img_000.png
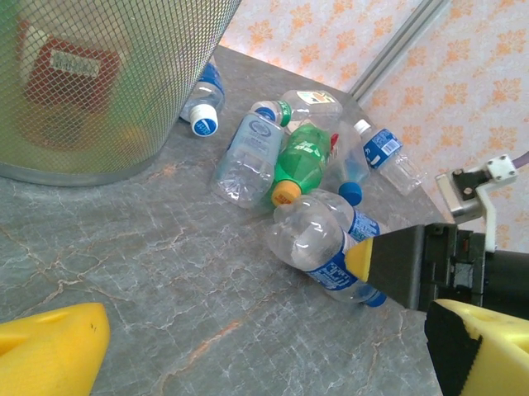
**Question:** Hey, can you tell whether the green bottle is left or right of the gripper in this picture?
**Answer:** Right

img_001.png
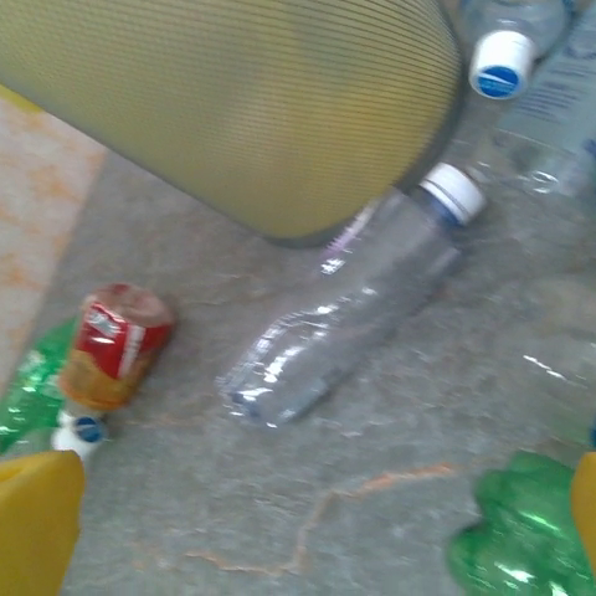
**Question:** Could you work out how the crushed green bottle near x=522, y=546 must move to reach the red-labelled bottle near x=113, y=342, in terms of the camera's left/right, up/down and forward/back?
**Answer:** Left: 9.1 inches, then up: 2.0 inches, then forward: 8.1 inches

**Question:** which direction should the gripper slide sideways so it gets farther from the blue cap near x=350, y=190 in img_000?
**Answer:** Left

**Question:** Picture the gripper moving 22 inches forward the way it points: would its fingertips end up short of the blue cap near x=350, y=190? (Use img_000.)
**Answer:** No

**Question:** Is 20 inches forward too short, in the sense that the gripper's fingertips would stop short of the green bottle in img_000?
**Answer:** No

